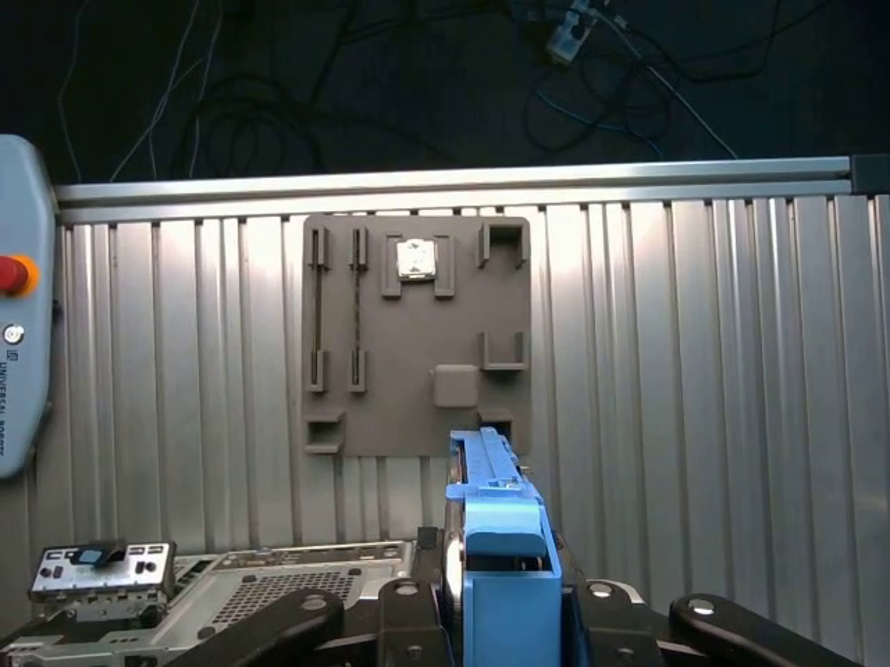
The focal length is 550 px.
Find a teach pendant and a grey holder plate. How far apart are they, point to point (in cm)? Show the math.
Teach pendant: pixel (21, 307), depth ≈ 46.5 cm
Grey holder plate: pixel (419, 377), depth ≈ 49.6 cm
Offset in the image plane ≈ 34.4 cm
Depth offset = 49.6 - 46.5 = 3.1 cm
Distance = sqrt(offset in the image plane^2 + depth offset^2) = sqrt(34.4^2 + 3.1^2) = 34.5 cm
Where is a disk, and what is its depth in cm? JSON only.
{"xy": [490, 534], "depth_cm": 11.0}
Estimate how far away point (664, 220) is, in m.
0.516
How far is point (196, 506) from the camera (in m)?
0.499
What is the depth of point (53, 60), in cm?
135.4
